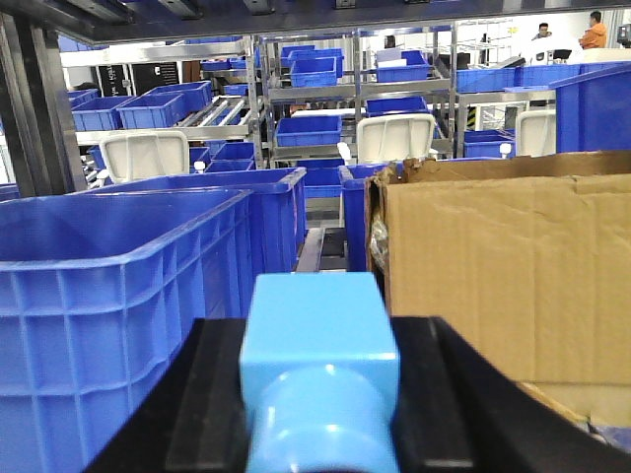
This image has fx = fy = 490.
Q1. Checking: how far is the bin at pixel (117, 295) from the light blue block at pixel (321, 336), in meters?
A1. Approximately 0.230 meters.

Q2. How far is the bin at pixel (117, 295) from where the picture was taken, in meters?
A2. I'd say 0.288 meters.

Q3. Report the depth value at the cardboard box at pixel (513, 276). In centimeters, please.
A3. 36.7 centimeters from the camera.

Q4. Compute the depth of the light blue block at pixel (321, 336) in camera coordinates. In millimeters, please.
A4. Close to 92 millimeters.

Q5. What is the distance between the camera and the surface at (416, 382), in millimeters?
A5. Depth: 88 millimeters.

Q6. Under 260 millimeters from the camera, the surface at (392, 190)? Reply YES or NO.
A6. NO

